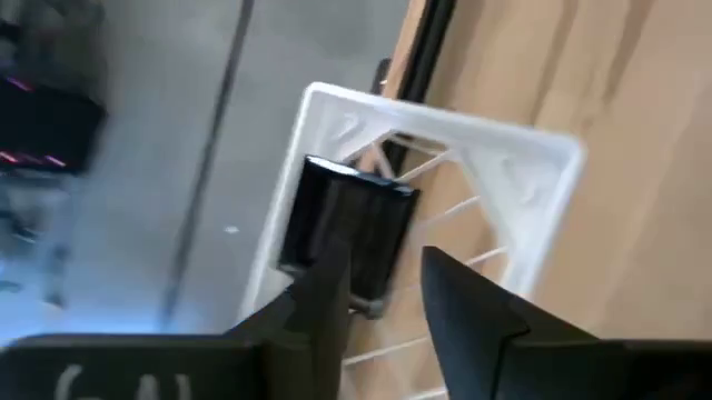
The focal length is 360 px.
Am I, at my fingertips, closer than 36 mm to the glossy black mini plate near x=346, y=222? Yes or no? No
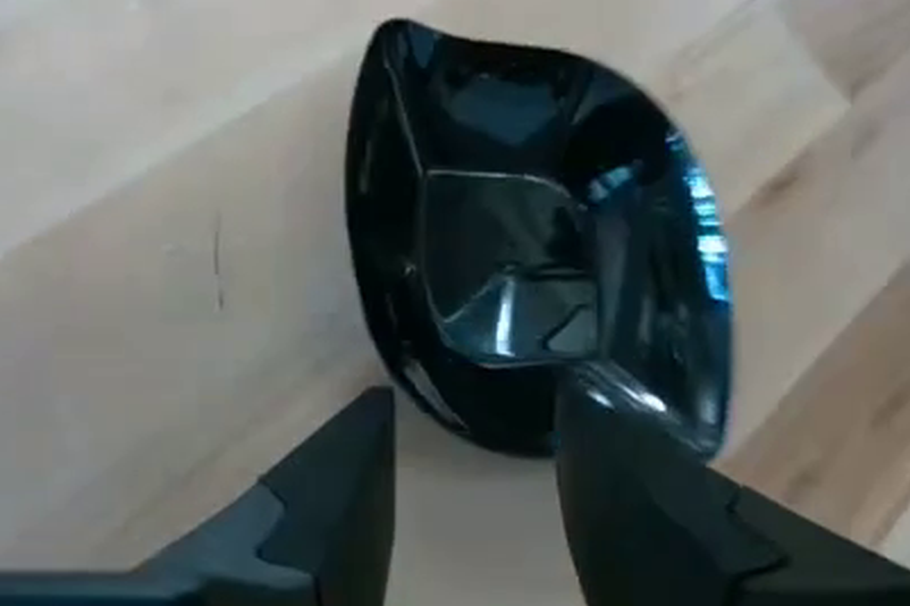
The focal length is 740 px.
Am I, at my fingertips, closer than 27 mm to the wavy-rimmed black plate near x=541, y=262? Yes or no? No
